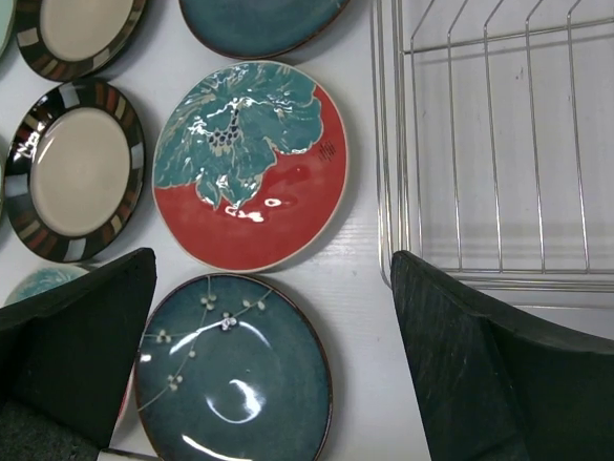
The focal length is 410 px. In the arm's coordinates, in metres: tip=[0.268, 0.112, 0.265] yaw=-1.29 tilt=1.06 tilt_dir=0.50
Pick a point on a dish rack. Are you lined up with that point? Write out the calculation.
Dish rack: at (493, 98)
Where the gripper would land if lowered straight down: (382, 264)
Gap right in the picture ≈ 0.103 m
Gap up in the picture ≈ 0.143 m
Picture right, in the arm's axes = (cos(yaw), sin(yaw)) = (cos(-1.29), sin(-1.29)) = (0.277, -0.961)
Picture up, in the arm's axes = (-sin(yaw), cos(yaw)) = (0.961, 0.277)
Move = gap right × picture right + gap up × picture up = 0.103 × (0.277, -0.961) + 0.143 × (0.961, 0.277) = (0.166, -0.059) m
Target = tip + move = (0.268, 0.112) + (0.166, -0.059) = (0.434, 0.053) m
Distance to move = √(0.166² + (-0.059)²) = 0.176 m
Lined up (within 0.02 m)? 0.176 ≥ 0.02, so no
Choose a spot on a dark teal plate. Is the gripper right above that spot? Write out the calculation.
Dark teal plate: at (249, 6)
Where the gripper would land if lowered straight down: (382, 264)
Gap right in the picture ≈ -0.130 m
Gap up in the picture ≈ 0.277 m
Picture right, in the arm's axes = (cos(yaw), sin(yaw)) = (cos(-1.29), sin(-1.29)) = (0.277, -0.961)
Picture up, in the arm's axes = (-sin(yaw), cos(yaw)) = (0.961, 0.277)
Move = gap right × picture right + gap up × picture up = -0.130 × (0.277, -0.961) + 0.277 × (0.961, 0.277) = (0.230, 0.202) m
Target = tip + move = (0.268, 0.112) + (0.230, 0.202) = (0.498, 0.314) m
Distance to move = √(0.230² + 0.202²) = 0.306 m
Lined up (within 0.02 m)? 0.306 ≥ 0.02, so no
